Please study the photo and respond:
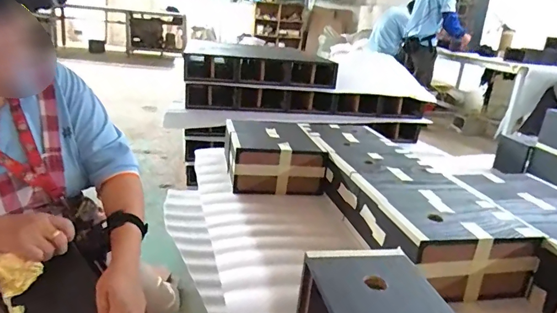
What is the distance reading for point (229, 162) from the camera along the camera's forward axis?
1.089 meters

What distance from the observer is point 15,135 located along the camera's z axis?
72.8cm

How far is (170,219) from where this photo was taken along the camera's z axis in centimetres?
101.1

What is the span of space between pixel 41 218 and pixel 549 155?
4.176ft

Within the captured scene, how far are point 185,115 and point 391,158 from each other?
1.020 m

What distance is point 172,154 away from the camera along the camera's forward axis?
2506 millimetres

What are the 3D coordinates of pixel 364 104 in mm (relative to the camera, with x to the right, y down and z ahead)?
(390, -234, 1843)

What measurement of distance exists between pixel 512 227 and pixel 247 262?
431 millimetres

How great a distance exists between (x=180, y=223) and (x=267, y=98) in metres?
0.923

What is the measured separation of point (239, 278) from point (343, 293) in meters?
0.230

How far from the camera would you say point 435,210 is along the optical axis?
26.95 inches

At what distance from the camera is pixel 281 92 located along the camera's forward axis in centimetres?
180.2

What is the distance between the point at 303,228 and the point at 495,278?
345 millimetres

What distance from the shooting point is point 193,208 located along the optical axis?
42.67 inches

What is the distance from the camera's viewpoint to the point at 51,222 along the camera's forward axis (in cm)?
62.8

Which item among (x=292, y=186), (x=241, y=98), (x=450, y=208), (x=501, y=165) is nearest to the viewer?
(x=450, y=208)

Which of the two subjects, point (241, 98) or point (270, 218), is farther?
point (241, 98)

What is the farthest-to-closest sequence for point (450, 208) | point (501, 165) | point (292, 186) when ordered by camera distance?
point (501, 165) → point (292, 186) → point (450, 208)

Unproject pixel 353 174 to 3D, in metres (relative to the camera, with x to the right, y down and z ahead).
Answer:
(0.151, 0.037, 0.818)

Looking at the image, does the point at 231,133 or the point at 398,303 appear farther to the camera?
the point at 231,133

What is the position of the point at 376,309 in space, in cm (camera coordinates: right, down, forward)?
(10.3, 16.1, 42.8)

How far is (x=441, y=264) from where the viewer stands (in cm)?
60.0

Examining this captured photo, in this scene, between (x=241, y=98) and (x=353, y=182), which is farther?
(x=241, y=98)
